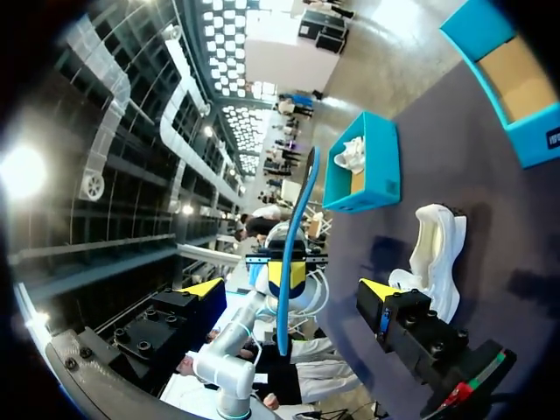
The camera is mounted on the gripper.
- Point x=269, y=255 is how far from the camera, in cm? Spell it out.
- twenty-nine centimetres
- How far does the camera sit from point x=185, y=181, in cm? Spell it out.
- six hundred twenty-six centimetres
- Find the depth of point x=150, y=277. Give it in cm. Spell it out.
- four hundred fifty centimetres
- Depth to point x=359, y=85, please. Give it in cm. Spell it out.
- two hundred fifty-four centimetres
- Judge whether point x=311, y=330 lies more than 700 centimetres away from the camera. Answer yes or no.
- no
